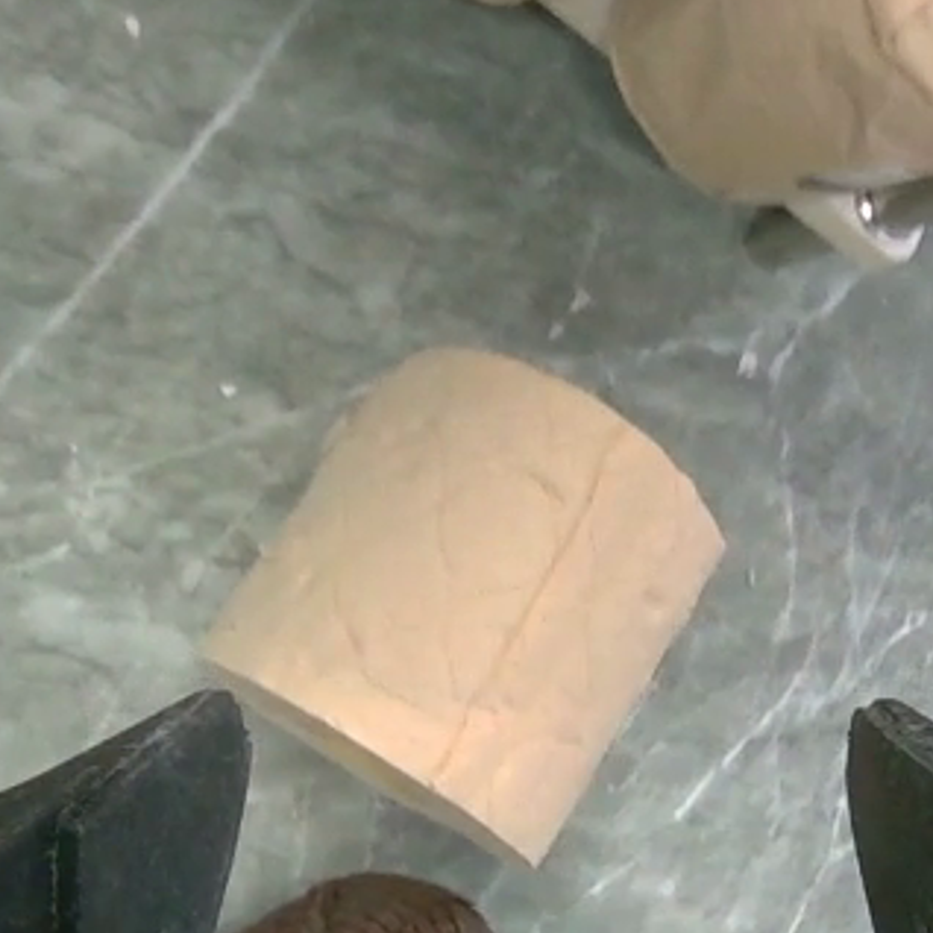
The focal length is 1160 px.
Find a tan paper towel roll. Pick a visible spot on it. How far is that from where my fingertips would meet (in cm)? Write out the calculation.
Where the fingertips would meet: at (567, 709), depth ≈ 14.9 cm
Tan paper towel roll: at (488, 570), depth ≈ 28.1 cm
Forward = object depth − fingertip depth = 28.1 − 14.9 = 13.2 cm
Right of the fingertips ≈ -2.2 cm
Down from the fingertips ≈ -1.9 cm
Straight-line distance = √(forward² + right² + down²) = √(13.2² + (-2.2)² + (-1.9)²) = 13.5 cm
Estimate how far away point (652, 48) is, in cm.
31.8
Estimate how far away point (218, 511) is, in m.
0.35
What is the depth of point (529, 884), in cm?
40.9
